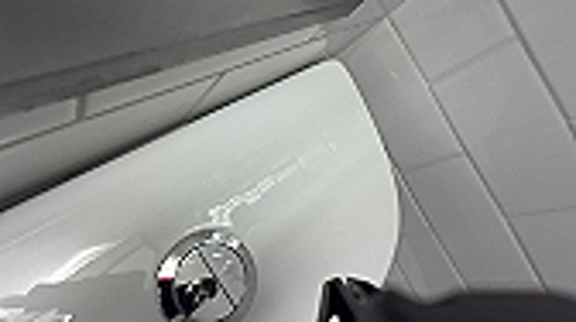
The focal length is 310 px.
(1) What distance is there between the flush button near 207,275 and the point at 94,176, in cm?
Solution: 8.5
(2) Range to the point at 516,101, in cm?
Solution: 26.0
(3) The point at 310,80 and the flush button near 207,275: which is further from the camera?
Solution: point at 310,80
